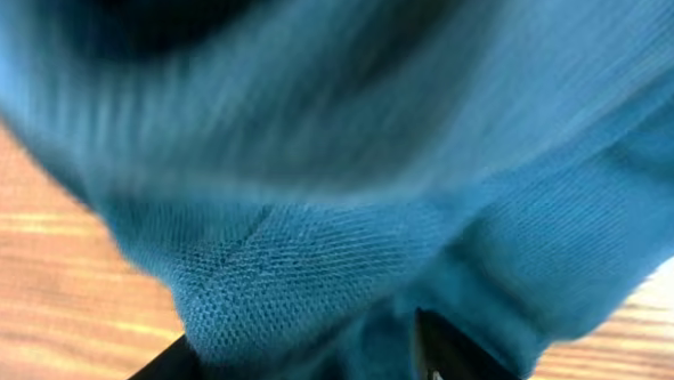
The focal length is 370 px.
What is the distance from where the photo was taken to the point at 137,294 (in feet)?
0.726

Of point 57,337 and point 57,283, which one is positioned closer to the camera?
point 57,283

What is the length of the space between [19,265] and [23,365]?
0.112 m

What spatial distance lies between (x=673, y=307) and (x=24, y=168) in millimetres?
317

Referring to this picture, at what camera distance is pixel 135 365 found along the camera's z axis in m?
0.252

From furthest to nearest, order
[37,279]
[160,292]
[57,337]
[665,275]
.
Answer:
[57,337] → [37,279] → [160,292] → [665,275]

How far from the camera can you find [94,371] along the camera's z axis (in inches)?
10.51

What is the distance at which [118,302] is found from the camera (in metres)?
0.228

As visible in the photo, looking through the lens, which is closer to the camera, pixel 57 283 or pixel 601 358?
pixel 601 358

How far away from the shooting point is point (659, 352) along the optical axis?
16.1 cm

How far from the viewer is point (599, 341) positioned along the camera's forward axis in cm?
16.5

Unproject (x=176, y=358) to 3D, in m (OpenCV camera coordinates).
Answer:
(-0.028, 0.030, 0.064)

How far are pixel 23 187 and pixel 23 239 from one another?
1.56 inches

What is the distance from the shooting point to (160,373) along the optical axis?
0.195 feet

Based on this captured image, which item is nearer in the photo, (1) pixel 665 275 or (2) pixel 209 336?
(2) pixel 209 336

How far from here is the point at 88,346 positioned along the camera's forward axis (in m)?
0.255

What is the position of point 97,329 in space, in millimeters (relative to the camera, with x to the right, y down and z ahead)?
(-161, 94, 245)

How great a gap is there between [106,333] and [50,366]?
0.082m

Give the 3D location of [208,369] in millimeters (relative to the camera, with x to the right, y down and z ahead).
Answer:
(-26, 35, 73)

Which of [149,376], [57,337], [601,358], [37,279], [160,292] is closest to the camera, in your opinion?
[149,376]

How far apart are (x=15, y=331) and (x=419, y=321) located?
322mm

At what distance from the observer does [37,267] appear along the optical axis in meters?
0.232

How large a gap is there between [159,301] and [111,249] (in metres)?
0.041
